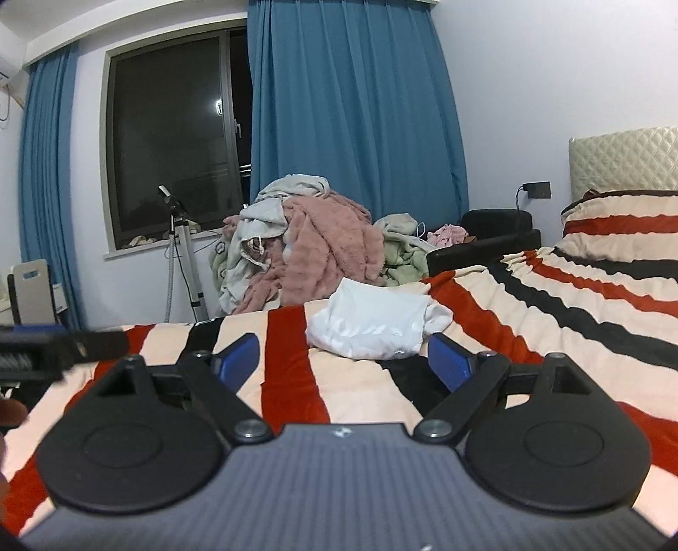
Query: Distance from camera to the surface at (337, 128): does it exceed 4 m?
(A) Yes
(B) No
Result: B
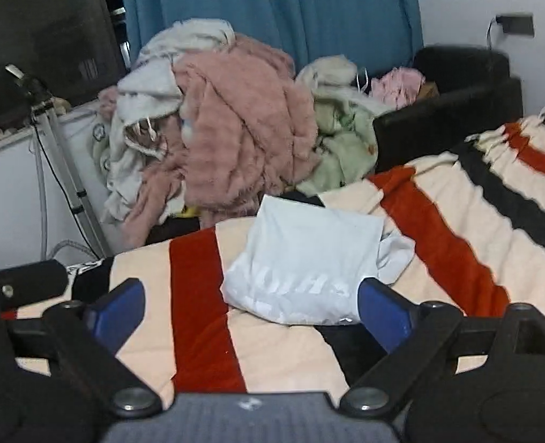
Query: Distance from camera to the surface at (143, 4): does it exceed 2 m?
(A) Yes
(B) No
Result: B
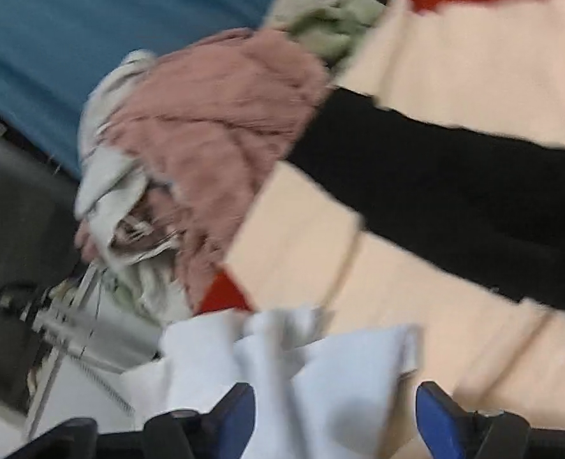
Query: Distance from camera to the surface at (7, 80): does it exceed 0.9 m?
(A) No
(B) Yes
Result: B
